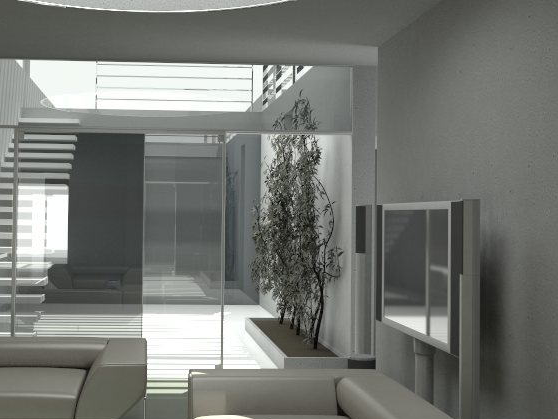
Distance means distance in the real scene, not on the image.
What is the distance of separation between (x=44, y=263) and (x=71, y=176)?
2.52ft

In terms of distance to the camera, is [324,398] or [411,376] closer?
[324,398]

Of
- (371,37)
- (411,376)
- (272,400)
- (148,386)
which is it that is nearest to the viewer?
(272,400)

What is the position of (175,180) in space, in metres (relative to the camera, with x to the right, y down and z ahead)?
(-0.88, -0.25, 7.50)

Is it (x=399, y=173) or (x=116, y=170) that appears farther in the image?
(x=116, y=170)

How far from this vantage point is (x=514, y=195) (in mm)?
4412

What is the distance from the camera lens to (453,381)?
17.2 ft

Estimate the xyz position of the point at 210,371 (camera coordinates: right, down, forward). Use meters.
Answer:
(-0.35, 0.83, 4.56)

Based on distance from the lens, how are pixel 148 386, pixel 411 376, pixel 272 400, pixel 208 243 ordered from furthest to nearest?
pixel 208 243 > pixel 148 386 > pixel 411 376 > pixel 272 400

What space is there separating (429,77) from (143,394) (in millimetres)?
2655

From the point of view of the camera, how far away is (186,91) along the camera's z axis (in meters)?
7.56

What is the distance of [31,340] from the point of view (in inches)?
215

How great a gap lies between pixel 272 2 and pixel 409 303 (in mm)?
2000

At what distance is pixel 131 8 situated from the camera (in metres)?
5.65

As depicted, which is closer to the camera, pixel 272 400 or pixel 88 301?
pixel 272 400

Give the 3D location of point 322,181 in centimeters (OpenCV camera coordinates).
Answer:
(43, -28, 903)

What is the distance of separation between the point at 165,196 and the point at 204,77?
1.08m

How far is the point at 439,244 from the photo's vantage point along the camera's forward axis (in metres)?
4.79

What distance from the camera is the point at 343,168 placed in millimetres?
8096

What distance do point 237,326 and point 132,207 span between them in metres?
4.00

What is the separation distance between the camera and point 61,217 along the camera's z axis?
24.1 ft

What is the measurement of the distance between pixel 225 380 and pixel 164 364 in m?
3.15

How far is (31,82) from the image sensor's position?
7361 mm
